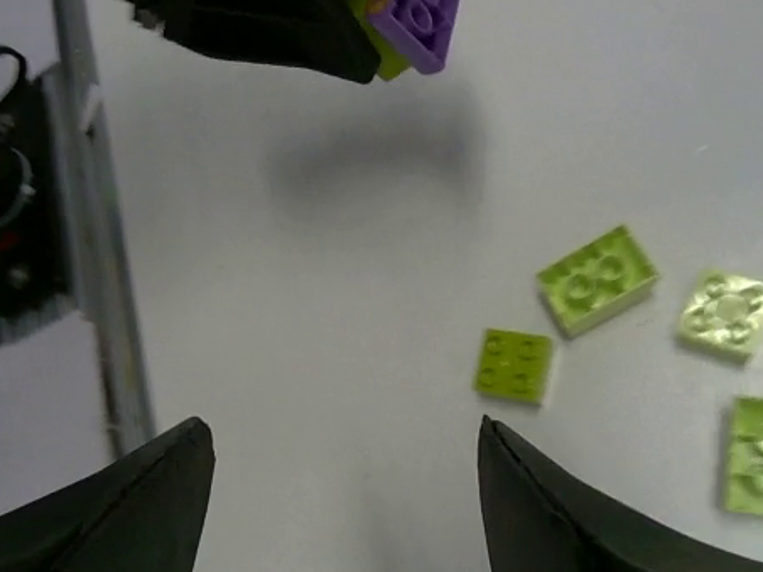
Prompt: Say whether the arm needs to shift left or right to align with the lime green lego at x=606, y=275.
Response: My answer: right.

Prompt: In image terms, is the purple brick at x=412, y=9 left of the end effector? Yes or no?
Response: No.

Prompt: What's the remaining forward stroke to the lime green lego at x=606, y=275, in mm? No need to be exact.
Response: 144 millimetres forward.

Prompt: depth from camera for the purple brick at x=412, y=9
Use mm. No need to be exact.
Response: The purple brick at x=412, y=9 sits about 257 millimetres away.

